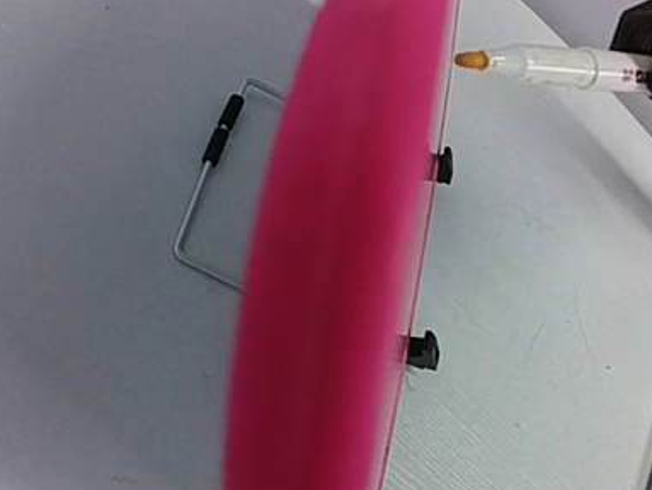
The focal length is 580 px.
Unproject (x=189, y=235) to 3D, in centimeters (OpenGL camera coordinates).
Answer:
(-8.1, 0.6, -33.7)

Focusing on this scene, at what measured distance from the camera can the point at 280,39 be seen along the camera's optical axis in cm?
45.4

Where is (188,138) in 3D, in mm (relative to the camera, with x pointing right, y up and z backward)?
(-90, 70, -368)

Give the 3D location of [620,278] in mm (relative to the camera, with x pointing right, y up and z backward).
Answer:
(288, -31, -516)

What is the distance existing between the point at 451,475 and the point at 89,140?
308mm

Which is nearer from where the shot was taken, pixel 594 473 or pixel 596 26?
pixel 594 473

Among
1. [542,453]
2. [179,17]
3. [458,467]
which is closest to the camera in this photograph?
[458,467]

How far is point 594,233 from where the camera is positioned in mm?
529

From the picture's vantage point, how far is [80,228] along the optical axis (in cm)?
30.8

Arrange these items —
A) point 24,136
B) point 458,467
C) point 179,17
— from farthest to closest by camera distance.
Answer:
1. point 179,17
2. point 458,467
3. point 24,136

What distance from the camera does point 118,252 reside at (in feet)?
1.022

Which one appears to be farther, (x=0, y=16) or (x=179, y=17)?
(x=179, y=17)

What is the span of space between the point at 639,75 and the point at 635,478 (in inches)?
16.26

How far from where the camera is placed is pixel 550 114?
59.4cm

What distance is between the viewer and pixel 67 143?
328 mm

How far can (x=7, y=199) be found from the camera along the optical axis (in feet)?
0.965

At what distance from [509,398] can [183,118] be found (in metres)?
0.298

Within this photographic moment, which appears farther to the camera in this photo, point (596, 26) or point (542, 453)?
point (596, 26)

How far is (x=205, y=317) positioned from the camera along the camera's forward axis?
318mm

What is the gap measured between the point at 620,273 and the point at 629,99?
32.9 centimetres

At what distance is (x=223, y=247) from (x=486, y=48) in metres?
0.411

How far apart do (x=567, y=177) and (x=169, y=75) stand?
1.293 feet

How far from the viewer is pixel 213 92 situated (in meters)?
0.396
